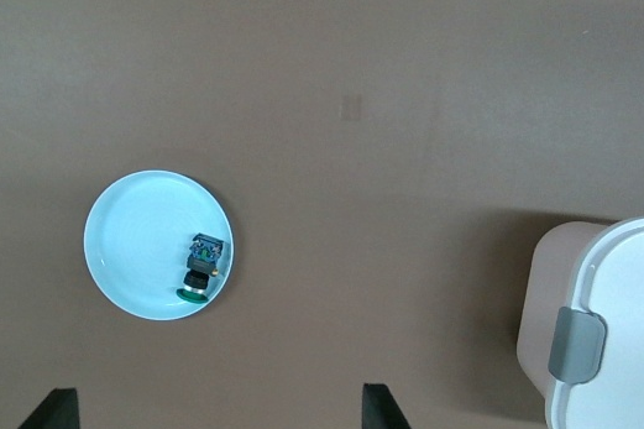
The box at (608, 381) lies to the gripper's right.
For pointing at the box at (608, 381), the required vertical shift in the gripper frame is down.
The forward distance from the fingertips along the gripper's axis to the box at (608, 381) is 10 inches.
